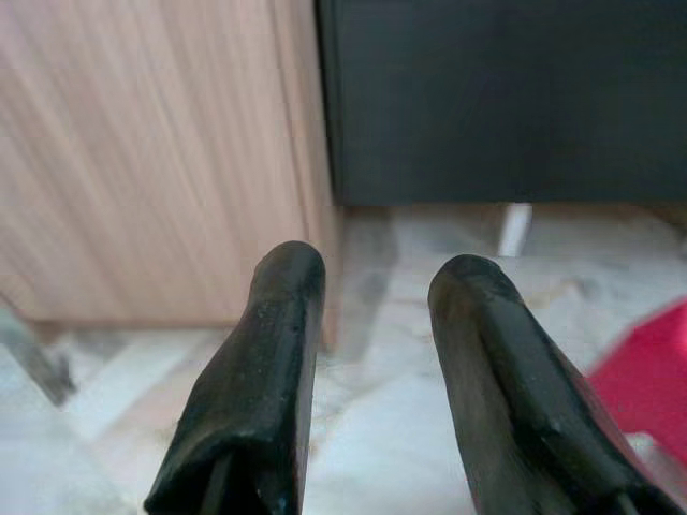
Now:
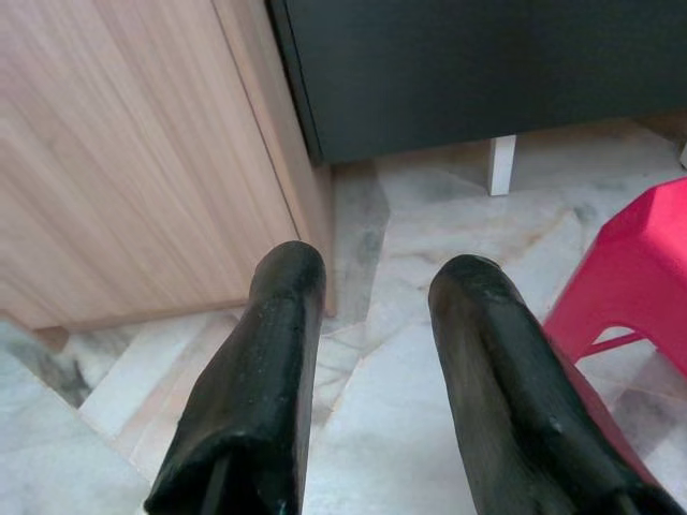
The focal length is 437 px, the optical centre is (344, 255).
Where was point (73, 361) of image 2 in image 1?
[61, 357]
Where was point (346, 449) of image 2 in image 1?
[327, 490]
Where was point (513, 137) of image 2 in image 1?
[528, 205]
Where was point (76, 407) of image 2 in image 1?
[57, 405]
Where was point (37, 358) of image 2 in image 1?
[25, 349]
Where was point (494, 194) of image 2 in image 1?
[503, 255]
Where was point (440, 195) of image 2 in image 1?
[449, 248]
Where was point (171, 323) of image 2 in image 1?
[167, 334]
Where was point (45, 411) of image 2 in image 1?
[24, 406]
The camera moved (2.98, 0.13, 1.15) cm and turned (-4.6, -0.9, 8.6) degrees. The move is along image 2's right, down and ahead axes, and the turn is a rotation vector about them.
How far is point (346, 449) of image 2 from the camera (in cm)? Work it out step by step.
Same point in image 1: (327, 490)
Lens distortion: small
Without the rotation = (327, 490) rotated by (4.6, 0.9, -8.6) degrees = (366, 446)
Shift in x = 366 - 346 = 20 px
Pixels from centre = 366 - 344 = 22 px
Depth = (focal length · move right - pixels from centre · move ahead) / shift = (437 · 2.98 - 22 · 1.15) / 20 = (1302.26 - 25.3) / 20 = 1276.96 / 20 = 63.8 cm
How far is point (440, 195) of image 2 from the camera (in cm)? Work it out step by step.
Same point in image 1: (449, 248)
Lens distortion: small
Without the rotation = (449, 248) rotated by (4.6, 0.9, -8.6) degrees = (452, 196)
Shift in x = 452 - 440 = 12 px
Pixels from centre = 452 - 344 = 108 px
Depth = (focal length · move right - pixels from centre · move ahead) / shift = (437 · 2.98 - 108 · 1.15) / 12 = (1302.26 - 124.2) / 12 = 1178.06 / 12 = 98.2 cm
